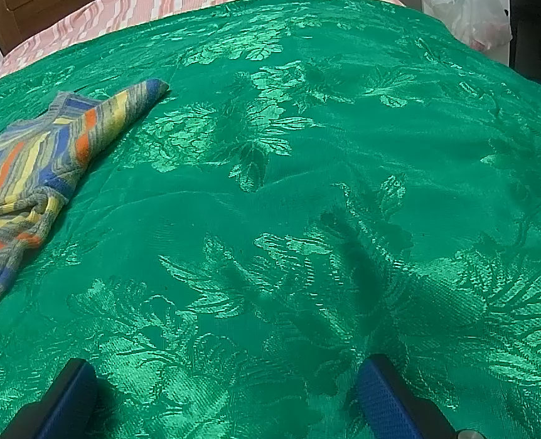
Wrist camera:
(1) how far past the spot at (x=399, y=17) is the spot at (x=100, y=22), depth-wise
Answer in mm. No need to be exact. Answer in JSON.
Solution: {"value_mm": 702}
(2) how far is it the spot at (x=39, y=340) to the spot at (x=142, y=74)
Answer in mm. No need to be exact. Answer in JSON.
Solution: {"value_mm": 350}
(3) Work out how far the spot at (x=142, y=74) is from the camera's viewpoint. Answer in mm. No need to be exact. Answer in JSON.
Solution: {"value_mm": 393}
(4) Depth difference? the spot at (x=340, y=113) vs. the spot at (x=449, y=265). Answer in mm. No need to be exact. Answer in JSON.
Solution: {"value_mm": 91}
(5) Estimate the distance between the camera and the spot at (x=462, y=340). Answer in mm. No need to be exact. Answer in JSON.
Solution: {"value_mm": 101}
